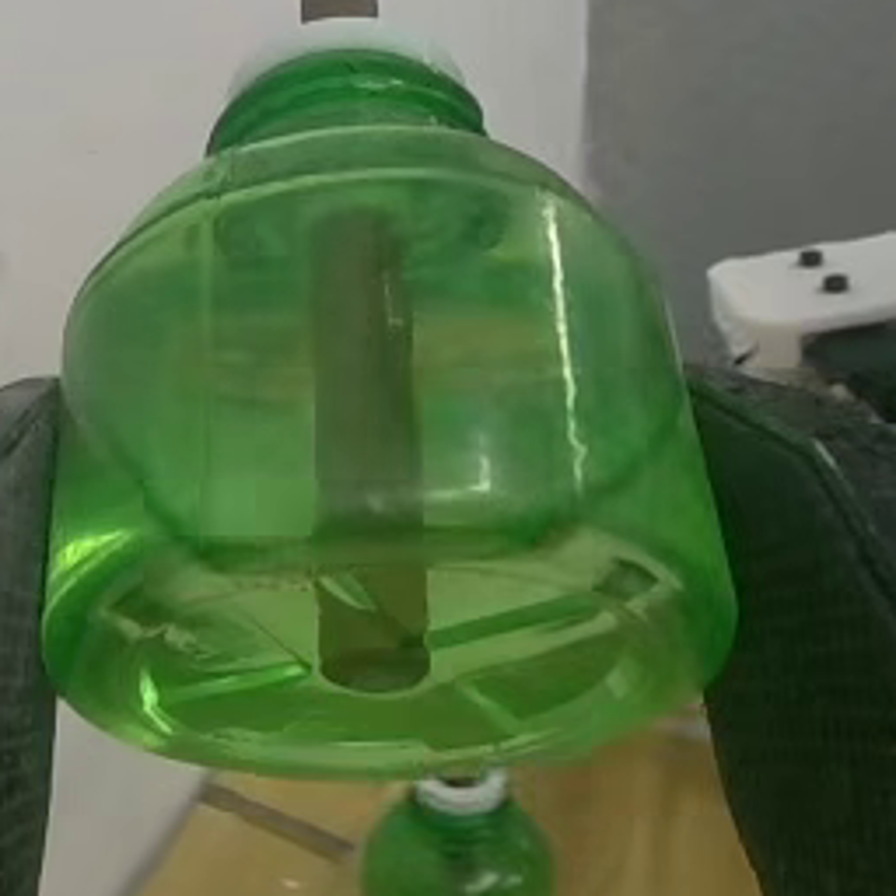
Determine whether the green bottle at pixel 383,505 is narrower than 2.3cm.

No.

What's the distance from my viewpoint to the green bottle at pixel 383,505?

7.5cm from the camera.

